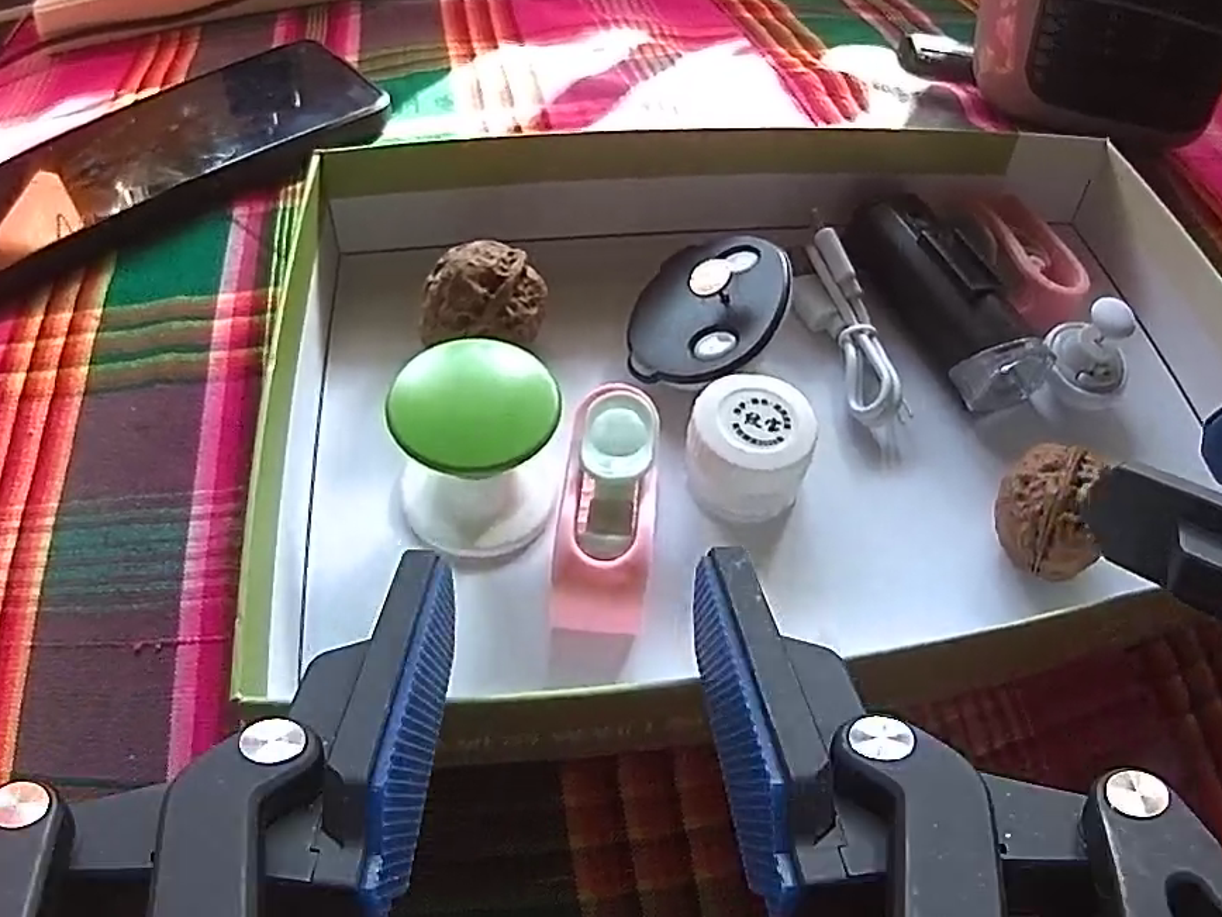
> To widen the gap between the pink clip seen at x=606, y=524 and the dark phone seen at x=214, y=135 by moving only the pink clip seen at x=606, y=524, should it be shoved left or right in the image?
Right.
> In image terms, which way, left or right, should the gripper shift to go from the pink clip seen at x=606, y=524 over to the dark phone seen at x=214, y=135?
Left.
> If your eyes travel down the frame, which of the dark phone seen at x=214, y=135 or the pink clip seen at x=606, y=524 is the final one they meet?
The pink clip.
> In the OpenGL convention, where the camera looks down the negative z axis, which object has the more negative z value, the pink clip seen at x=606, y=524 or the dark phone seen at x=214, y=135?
The dark phone.
